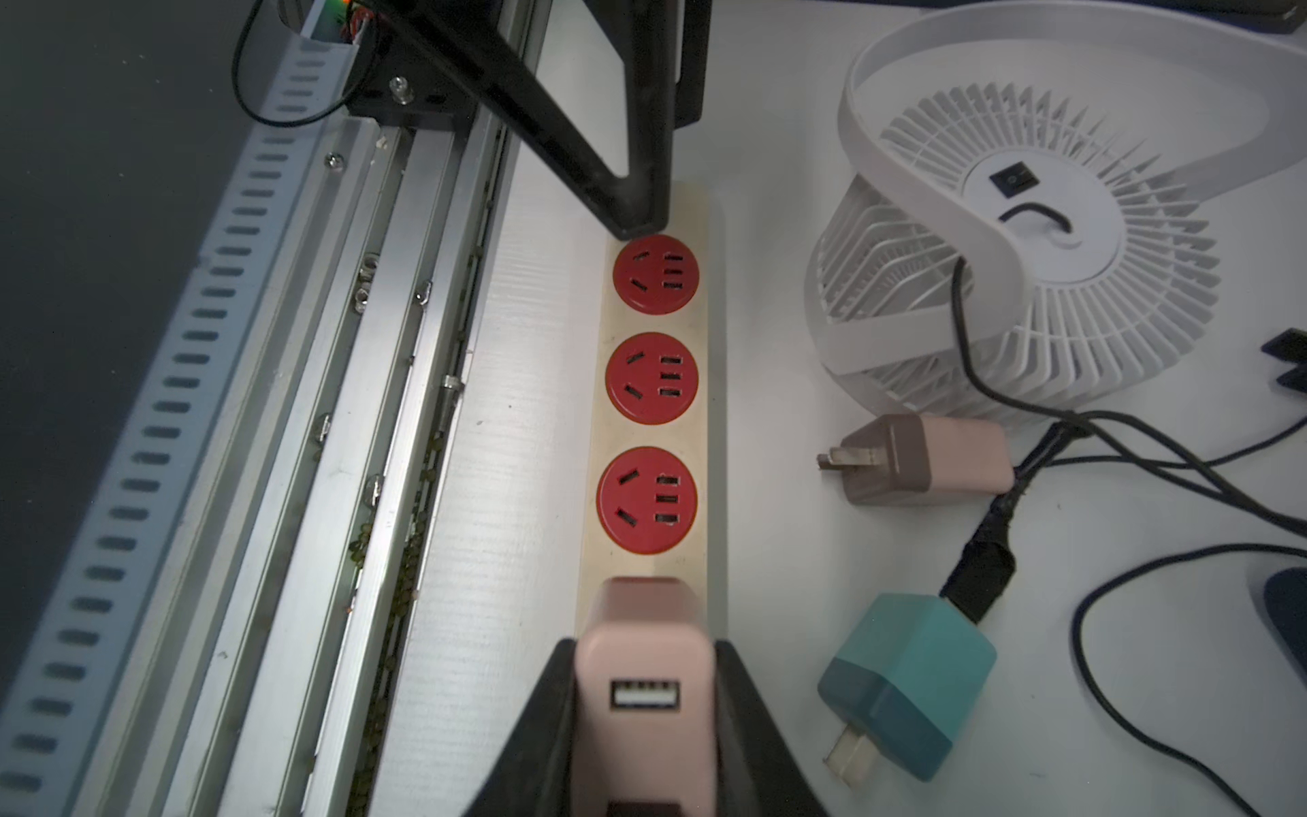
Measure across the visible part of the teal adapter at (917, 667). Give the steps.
Actual size ≈ 4.7 cm
Opposite edges: (871, 734), (957, 609)
Size in the image = sqrt((957 - 871)^2 + (734 - 609)^2) = 152 px
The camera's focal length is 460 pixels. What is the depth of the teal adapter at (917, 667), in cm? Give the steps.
Distance from the camera = focal length * actual size / size in the image = 460 * 4.7 / 152 = 14.2 cm
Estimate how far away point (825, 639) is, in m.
0.181
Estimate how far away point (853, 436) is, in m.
0.187
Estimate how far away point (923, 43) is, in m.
0.182
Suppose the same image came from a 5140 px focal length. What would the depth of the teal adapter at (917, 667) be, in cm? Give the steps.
Distance from the camera = focal length * actual size / size in the image = 5140 * 4.7 / 152 = 158.9 cm
